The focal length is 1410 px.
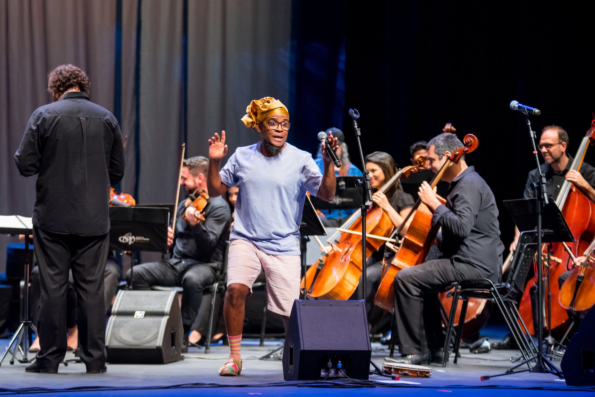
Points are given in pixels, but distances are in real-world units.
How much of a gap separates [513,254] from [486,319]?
778 millimetres

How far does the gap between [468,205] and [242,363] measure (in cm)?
174

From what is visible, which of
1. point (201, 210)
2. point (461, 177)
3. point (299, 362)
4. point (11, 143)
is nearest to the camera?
point (299, 362)

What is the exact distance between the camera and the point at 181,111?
1470 centimetres

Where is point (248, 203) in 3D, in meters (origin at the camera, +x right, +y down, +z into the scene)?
(-0.28, 0.03, 7.91)

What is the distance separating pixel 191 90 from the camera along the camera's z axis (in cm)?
1461

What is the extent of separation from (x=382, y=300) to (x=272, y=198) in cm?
188

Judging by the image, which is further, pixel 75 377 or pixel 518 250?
pixel 518 250

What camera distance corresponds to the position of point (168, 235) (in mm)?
10469

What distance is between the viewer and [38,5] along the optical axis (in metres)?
14.4

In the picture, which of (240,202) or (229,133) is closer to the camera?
(240,202)

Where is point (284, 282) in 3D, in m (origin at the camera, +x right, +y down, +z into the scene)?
(-0.07, 0.47, 7.82)

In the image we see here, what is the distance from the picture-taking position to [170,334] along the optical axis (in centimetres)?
930

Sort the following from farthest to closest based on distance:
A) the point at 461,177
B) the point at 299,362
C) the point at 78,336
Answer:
the point at 461,177
the point at 78,336
the point at 299,362

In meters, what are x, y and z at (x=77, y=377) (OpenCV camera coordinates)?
(-1.15, 0.94, 7.40)

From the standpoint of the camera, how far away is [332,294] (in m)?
9.45

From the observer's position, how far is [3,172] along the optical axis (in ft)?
46.4

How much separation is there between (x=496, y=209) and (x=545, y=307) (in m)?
1.56

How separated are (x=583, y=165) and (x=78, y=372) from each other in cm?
479

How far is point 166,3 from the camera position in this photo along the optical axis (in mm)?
14656

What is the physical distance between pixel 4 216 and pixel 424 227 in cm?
267

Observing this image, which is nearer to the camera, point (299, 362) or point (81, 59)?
point (299, 362)

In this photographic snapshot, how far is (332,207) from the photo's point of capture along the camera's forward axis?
10437 mm
